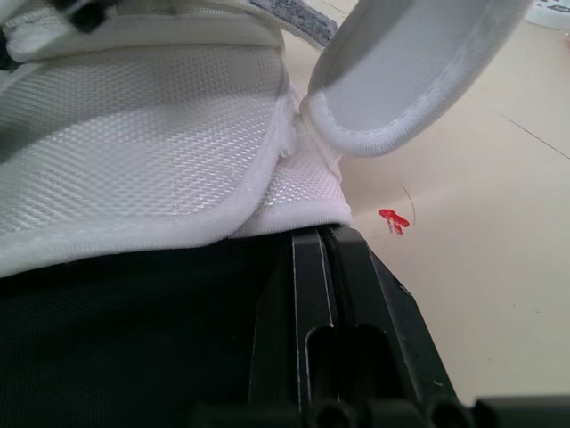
Of point [447, 210] and point [89, 209], the one nearer the lens is point [89, 209].
Looking through the camera, point [318, 220] is about 8 centimetres away.
The straight-line distance between point [89, 60] and point [89, 209] is 4 centimetres.
In this image, the depth of point [270, 165] is roughly 8 centimetres.
Taking depth into account, point [61, 165] and point [318, 220] are 6 centimetres apart.
